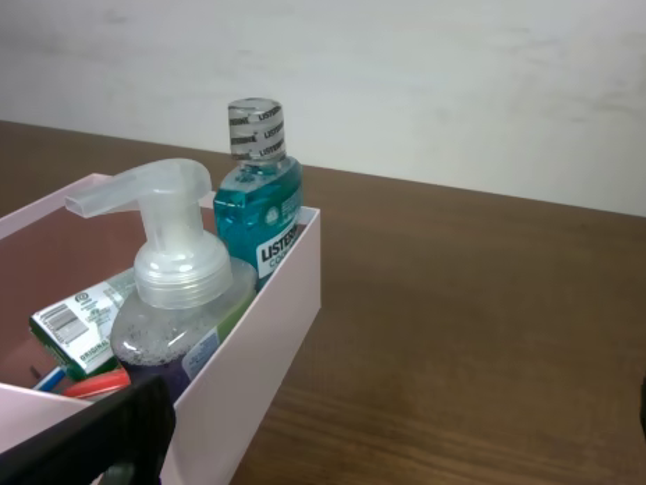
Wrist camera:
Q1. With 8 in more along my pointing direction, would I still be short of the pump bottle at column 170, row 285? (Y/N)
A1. N.

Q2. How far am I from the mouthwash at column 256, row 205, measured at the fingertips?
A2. 7.6 in.

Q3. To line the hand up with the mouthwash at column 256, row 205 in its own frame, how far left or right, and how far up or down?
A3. Left: 3.1 in; down: 1.0 in.

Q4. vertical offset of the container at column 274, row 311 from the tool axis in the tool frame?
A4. Down: 3.2 in.

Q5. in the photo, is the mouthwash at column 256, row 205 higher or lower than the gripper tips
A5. Higher.

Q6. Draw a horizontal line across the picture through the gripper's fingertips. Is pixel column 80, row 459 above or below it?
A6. Below.

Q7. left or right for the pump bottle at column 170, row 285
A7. Left.

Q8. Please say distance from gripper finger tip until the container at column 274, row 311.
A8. 7.2 in.

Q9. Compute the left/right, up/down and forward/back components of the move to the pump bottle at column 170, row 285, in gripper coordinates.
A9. Left: 3.8 in; down: 1.3 in; forward: 3.9 in.

